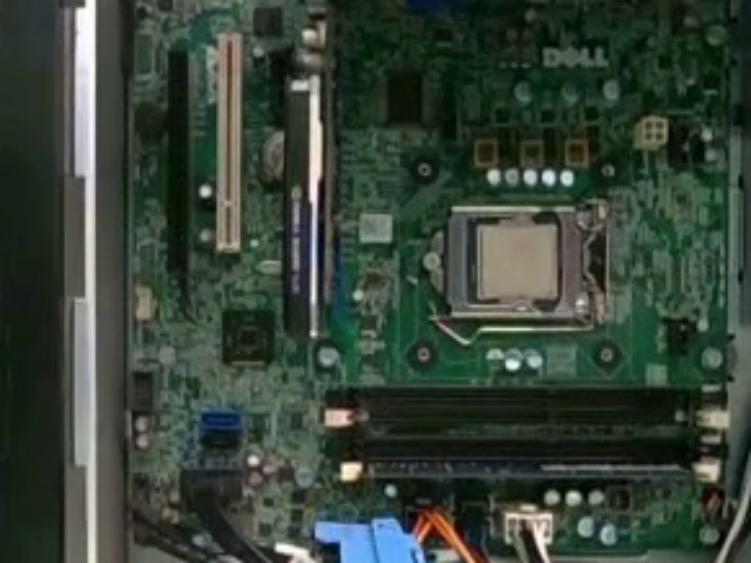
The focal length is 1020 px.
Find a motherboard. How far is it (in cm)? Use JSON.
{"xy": [432, 236], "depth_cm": 41.6}
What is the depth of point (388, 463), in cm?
40.9
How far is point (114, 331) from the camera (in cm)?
39.5
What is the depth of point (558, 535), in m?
0.417
